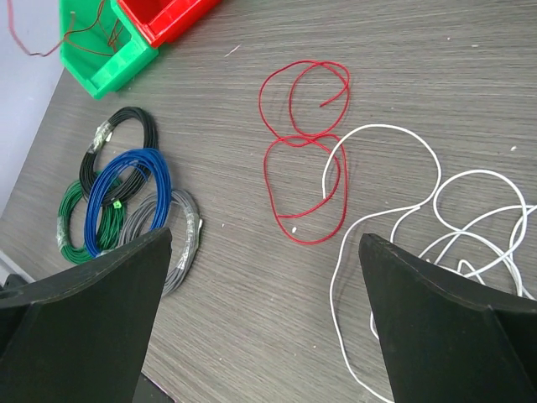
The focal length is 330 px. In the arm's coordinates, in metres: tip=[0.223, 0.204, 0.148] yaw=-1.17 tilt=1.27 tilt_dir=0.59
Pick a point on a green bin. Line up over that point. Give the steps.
Green bin: pixel (101, 75)
Where the gripper would land: (353, 274)
Gap right in the image ≈ -0.318 m
Gap up in the image ≈ 0.286 m
Image right, in the arm's axes = (cos(yaw), sin(yaw)) = (cos(-1.17), sin(-1.17)) = (0.390, -0.921)
Image up, in the arm's axes = (-sin(yaw), cos(yaw)) = (0.921, 0.390)
Move = gap right × image right + gap up × image up = -0.318 × (0.390, -0.921) + 0.286 × (0.921, 0.390) = (0.139, 0.404) m
New position = tip + move = (0.223, 0.204) + (0.139, 0.404) = (0.362, 0.608) m
Distance to move = √(0.139² + 0.404²) = 0.427 m
Lined up before moving (within 0.02 m)? 0.427 ≥ 0.02, so no
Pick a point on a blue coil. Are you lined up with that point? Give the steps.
Blue coil: pixel (149, 159)
Where the gripper would land: (353, 274)
Gap right in the image ≈ -0.215 m
Gap up in the image ≈ 0.138 m
Image right, in the arm's axes = (cos(yaw), sin(yaw)) = (cos(-1.17), sin(-1.17)) = (0.390, -0.921)
Image up, in the arm's axes = (-sin(yaw), cos(yaw)) = (0.921, 0.390)
Move = gap right × image right + gap up × image up = -0.215 × (0.390, -0.921) + 0.138 × (0.921, 0.390) = (0.043, 0.252) m
New position = tip + move = (0.223, 0.204) + (0.043, 0.252) = (0.266, 0.456) m
Distance to move = √(0.043² + 0.252²) = 0.256 m
Lined up (within 0.02 m)? 0.256 ≥ 0.02, so no
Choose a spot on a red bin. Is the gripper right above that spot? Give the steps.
Red bin: pixel (161, 20)
Where the gripper would land: (353, 274)
Gap right in the image ≈ -0.204 m
Gap up in the image ≈ 0.322 m
Image right, in the arm's axes = (cos(yaw), sin(yaw)) = (cos(-1.17), sin(-1.17)) = (0.390, -0.921)
Image up, in the arm's axes = (-sin(yaw), cos(yaw)) = (0.921, 0.390)
Move = gap right × image right + gap up × image up = -0.204 × (0.390, -0.921) + 0.322 × (0.921, 0.390) = (0.217, 0.313) m
New position = tip + move = (0.223, 0.204) + (0.217, 0.313) = (0.440, 0.517) m
Distance to move = √(0.217² + 0.313²) = 0.381 m
Lined up (within 0.02 m)? 0.381 ≥ 0.02, so no
